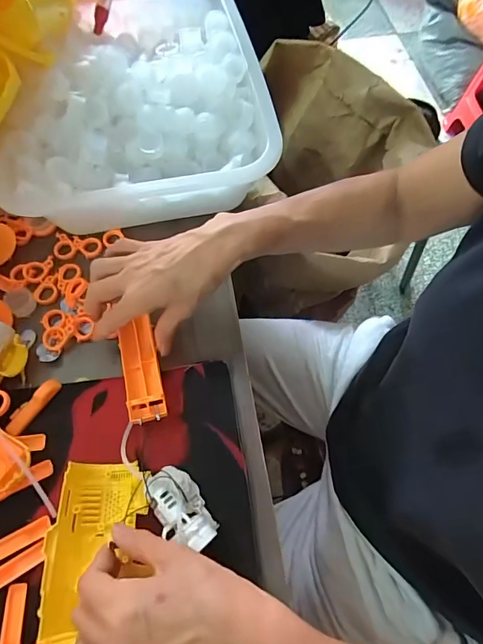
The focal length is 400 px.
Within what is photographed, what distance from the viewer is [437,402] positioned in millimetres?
257

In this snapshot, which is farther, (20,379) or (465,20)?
(465,20)

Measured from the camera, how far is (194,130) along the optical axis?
1.453 feet

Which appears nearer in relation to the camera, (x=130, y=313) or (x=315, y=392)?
(x=130, y=313)

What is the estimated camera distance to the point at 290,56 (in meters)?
0.70

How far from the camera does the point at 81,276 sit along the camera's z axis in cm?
43.9

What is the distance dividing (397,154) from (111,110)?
17.50 inches

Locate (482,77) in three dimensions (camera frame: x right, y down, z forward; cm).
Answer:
(79.8, -81.2, 131.8)

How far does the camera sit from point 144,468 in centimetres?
34.5

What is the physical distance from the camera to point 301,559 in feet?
1.45

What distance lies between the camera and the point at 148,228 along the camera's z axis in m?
0.47

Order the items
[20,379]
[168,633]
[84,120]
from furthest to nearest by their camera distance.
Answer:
[84,120] > [20,379] > [168,633]

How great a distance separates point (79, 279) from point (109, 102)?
20.1 cm

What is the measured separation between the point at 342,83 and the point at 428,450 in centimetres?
63.0

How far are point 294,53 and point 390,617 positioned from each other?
0.82 m

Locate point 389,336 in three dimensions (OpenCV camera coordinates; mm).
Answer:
(166, 17, 445)

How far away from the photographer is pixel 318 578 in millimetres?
431

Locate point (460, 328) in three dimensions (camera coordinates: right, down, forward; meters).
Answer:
(0.139, 0.004, 0.252)

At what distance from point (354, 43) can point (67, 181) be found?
1765mm

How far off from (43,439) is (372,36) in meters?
2.00

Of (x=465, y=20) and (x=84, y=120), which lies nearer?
(x=84, y=120)

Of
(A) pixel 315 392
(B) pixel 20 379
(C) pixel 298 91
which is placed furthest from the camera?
(C) pixel 298 91

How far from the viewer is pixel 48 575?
0.30 m
